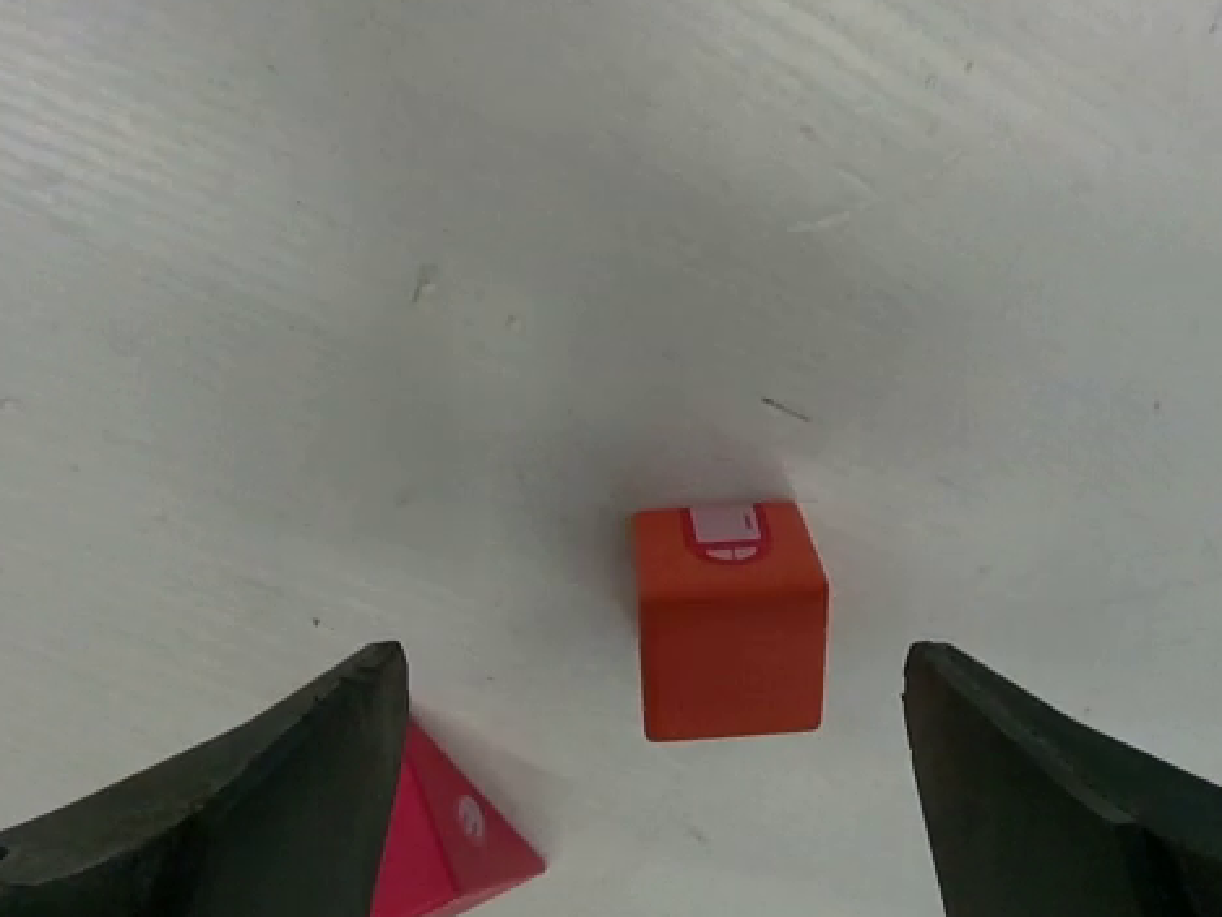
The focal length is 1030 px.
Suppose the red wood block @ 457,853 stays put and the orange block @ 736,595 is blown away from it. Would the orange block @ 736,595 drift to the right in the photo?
Yes.
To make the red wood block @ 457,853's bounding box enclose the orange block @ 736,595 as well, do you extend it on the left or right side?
Right.
